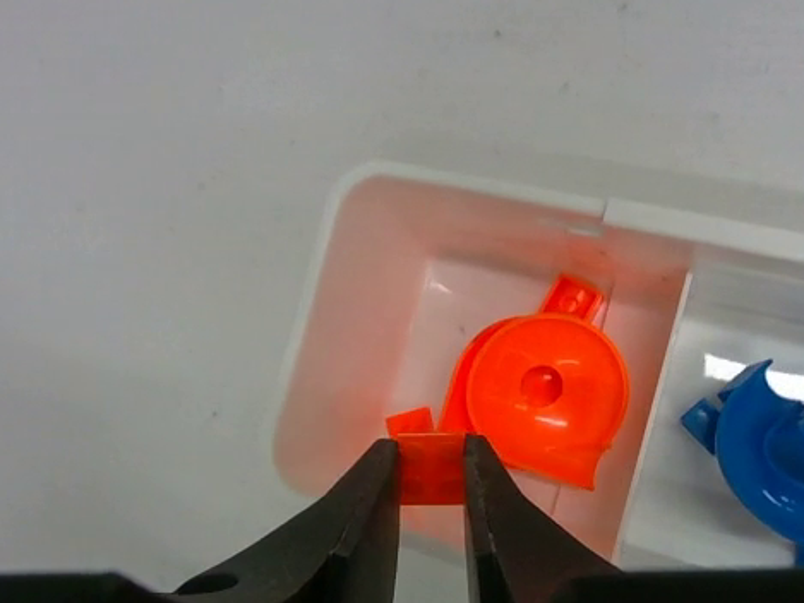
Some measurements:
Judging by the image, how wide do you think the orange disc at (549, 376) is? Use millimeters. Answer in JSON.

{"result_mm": 46}

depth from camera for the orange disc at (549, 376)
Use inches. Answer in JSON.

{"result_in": 8.0}

